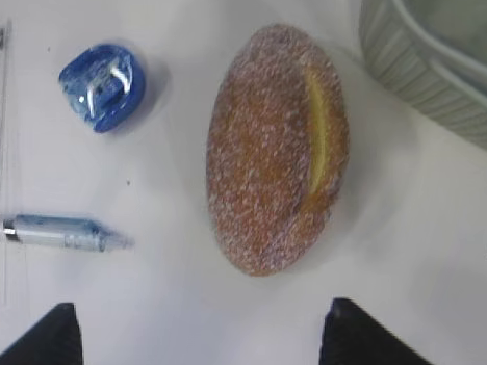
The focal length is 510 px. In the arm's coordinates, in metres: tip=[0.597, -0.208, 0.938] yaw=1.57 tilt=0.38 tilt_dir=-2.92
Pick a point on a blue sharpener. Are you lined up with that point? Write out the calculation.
Blue sharpener: pixel (104, 85)
Where the gripper would land: (214, 247)
Gap right in the image ≈ -0.056 m
Gap up in the image ≈ 0.078 m
Image right, in the arm's axes = (cos(yaw), sin(yaw)) = (cos(1.57), sin(1.57)) = (0.001, 1.000)
Image up, in the arm's axes = (-sin(yaw), cos(yaw)) = (-1.000, 0.001)
Move = gap right × image right + gap up × image up = -0.056 × (0.001, 1.000) + 0.078 × (-1.000, 0.001) = (-0.078, -0.056) m
New position = tip + move = (0.597, -0.208) + (-0.078, -0.056) = (0.519, -0.264) m
Length of the move = √((-0.078)² + (-0.056)²) = 0.096 m
Lined up (within 0.02 m)? 0.096 ≥ 0.02, so no
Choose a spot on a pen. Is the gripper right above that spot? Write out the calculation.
Pen: pixel (4, 229)
Where the gripper would land: (214, 247)
Gap right in the image ≈ -0.110 m
Gap up in the image ≈ 0.005 m
Image right, in the arm's axes = (cos(yaw), sin(yaw)) = (cos(1.57), sin(1.57)) = (0.001, 1.000)
Image up, in the arm's axes = (-sin(yaw), cos(yaw)) = (-1.000, 0.001)
Move = gap right × image right + gap up × image up = -0.110 × (0.001, 1.000) + 0.005 × (-1.000, 0.001) = (-0.005, -0.110) m
New position = tip + move = (0.597, -0.208) + (-0.005, -0.110) = (0.592, -0.318) m
Length of the move = √((-0.005)² + (-0.110)²) = 0.110 m
Lined up (within 0.02 m)? 0.110 ≥ 0.02, so no
